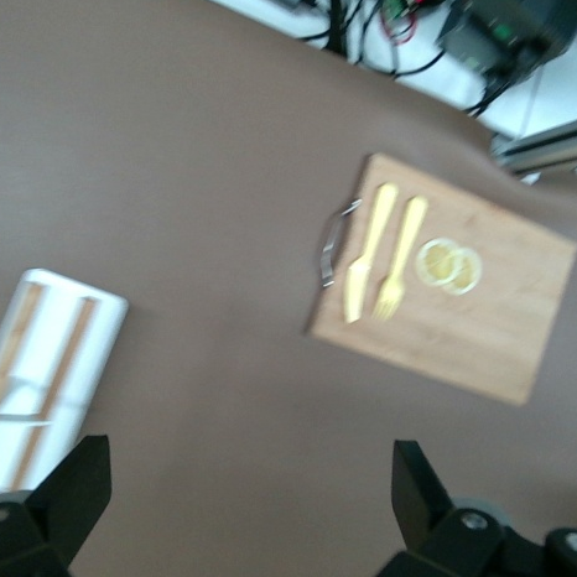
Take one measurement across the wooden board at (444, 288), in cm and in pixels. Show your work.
Actual span ~ 24.5 cm
Opposite edges: (416, 370), (477, 197)
Span in pixels = sqrt((477 - 416)**2 + (370 - 197)**2) = 183 px
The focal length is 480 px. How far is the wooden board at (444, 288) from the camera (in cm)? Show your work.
Distance from the camera = focal length * actual span / span in pixels = 480 * 24.5 / 183 = 64.3 cm
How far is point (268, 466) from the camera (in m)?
0.59
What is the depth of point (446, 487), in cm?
65.6
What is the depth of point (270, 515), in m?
0.60
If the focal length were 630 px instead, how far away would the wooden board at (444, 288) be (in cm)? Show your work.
Distance from the camera = focal length * actual span / span in pixels = 630 * 24.5 / 183 = 84.3 cm
